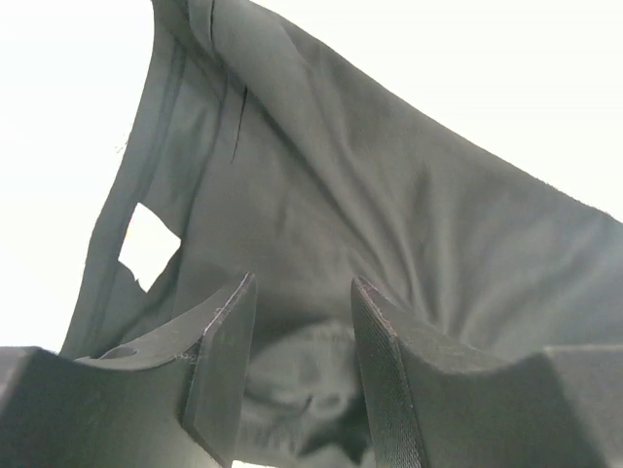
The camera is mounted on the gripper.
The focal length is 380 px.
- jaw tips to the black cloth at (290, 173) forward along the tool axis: 1.9 in
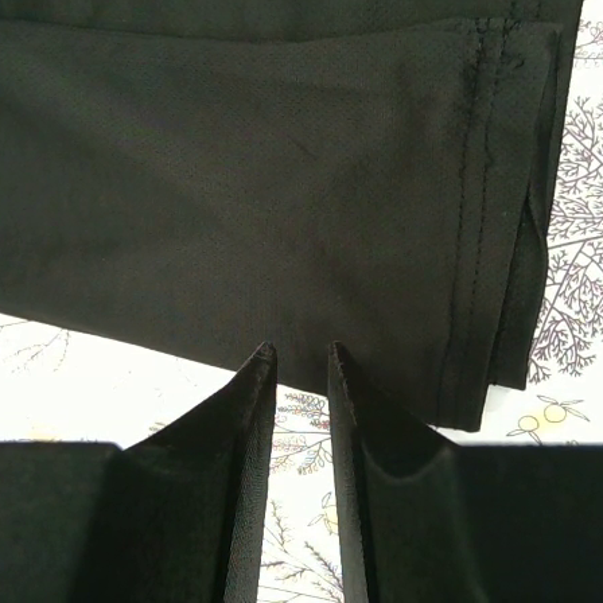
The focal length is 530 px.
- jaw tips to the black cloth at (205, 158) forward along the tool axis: 2.6 in
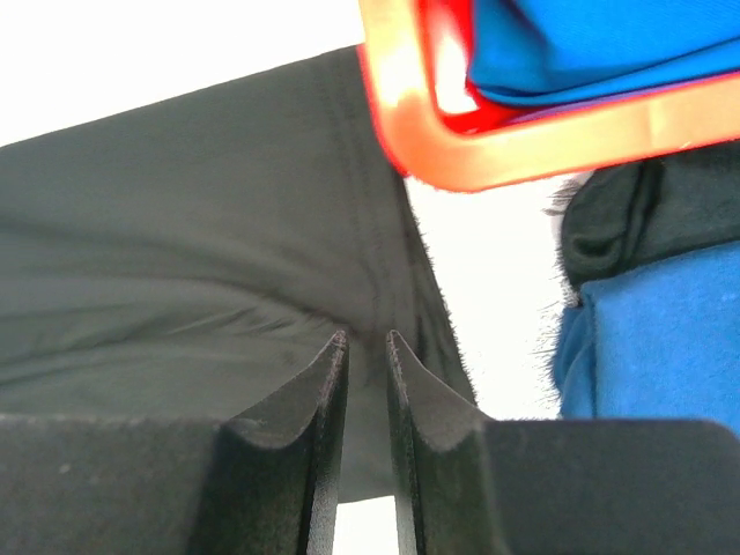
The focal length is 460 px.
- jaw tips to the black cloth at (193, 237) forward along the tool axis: 2.3 in
